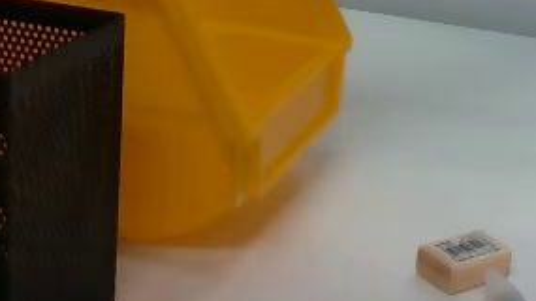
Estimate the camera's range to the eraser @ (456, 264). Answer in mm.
Approximately 445 mm.
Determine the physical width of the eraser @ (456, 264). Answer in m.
Close to 0.022 m.
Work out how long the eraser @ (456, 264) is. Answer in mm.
38 mm end to end.
